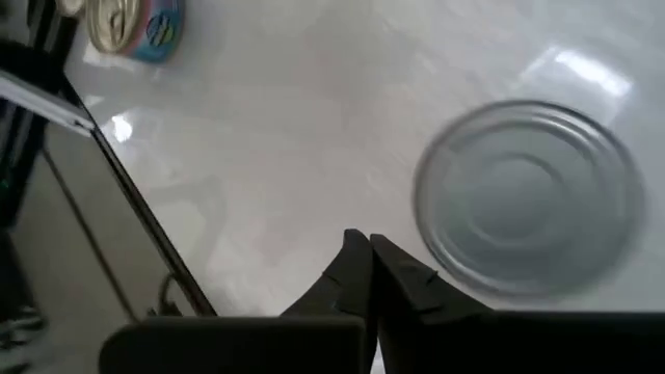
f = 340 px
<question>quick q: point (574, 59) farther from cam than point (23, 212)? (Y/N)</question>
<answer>N.</answer>
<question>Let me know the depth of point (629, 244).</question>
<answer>Around 155 mm.</answer>
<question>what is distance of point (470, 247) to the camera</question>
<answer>Around 189 mm.</answer>
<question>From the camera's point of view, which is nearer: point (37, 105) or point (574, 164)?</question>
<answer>Point (574, 164).</answer>
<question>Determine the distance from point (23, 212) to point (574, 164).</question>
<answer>Around 700 mm.</answer>
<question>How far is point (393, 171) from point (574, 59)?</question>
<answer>Around 107 mm.</answer>
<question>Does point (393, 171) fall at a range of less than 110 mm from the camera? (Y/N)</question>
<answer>N.</answer>
